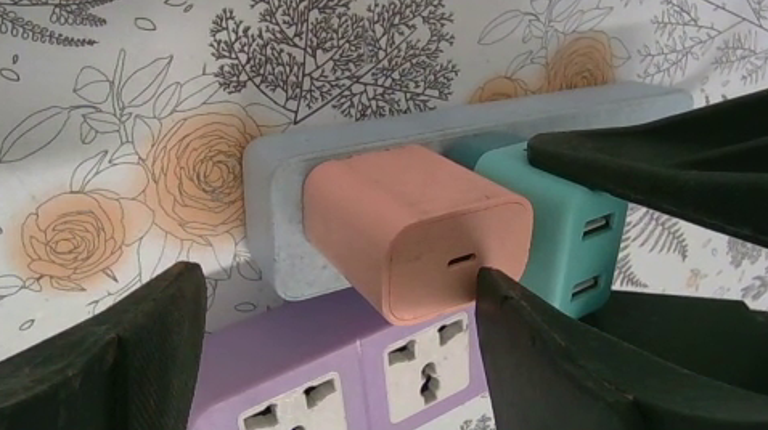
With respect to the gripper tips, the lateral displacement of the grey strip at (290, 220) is 1.3 centimetres to the left.
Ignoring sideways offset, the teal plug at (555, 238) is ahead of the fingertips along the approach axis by 1.1 centimetres.
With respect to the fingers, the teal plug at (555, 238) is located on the right.
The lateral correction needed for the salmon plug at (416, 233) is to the right.
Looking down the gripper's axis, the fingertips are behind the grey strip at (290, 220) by 2.3 centimetres.
